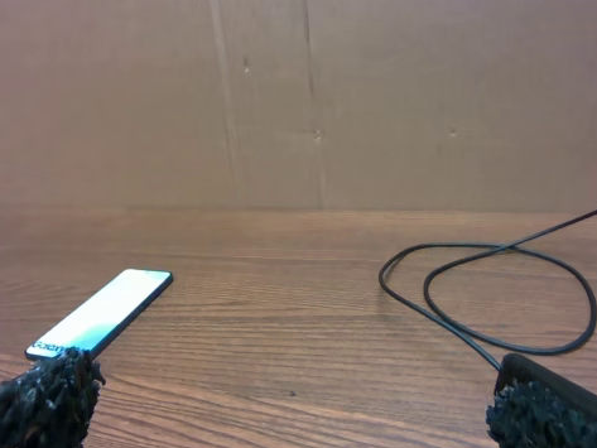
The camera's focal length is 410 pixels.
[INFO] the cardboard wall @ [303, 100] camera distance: 600 mm.
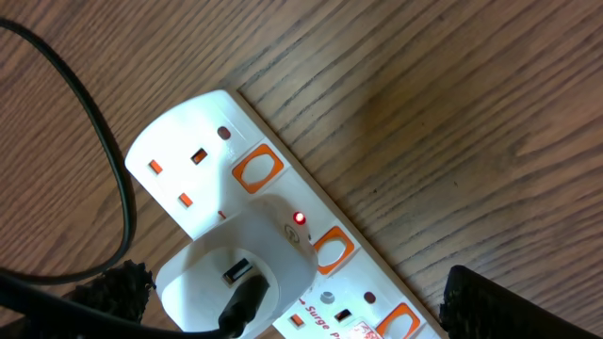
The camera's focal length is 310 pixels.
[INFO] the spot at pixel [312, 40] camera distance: 154 mm.
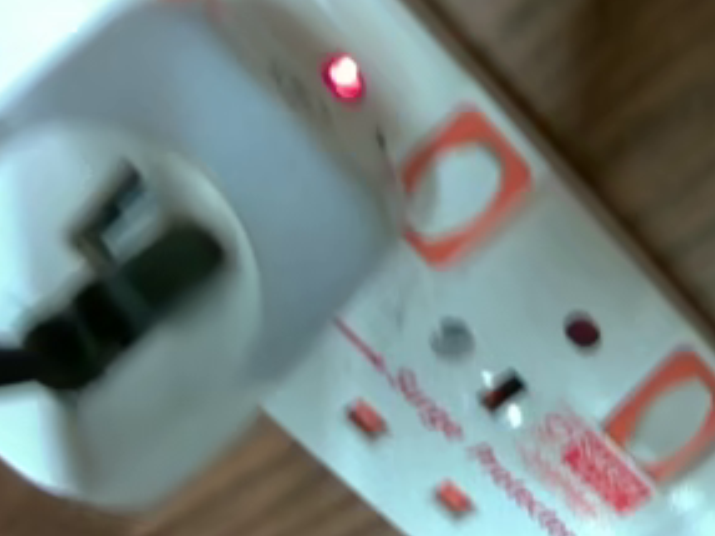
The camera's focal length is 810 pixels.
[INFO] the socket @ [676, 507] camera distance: 136 mm.
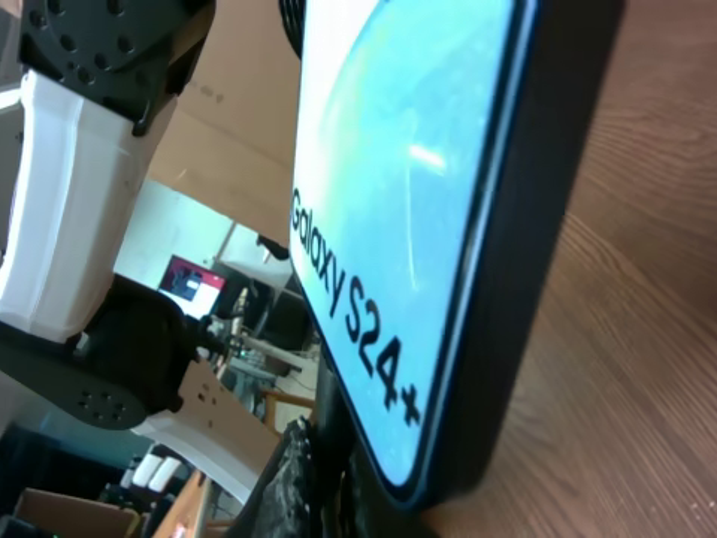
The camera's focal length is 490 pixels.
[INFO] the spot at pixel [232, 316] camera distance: 2853 mm.
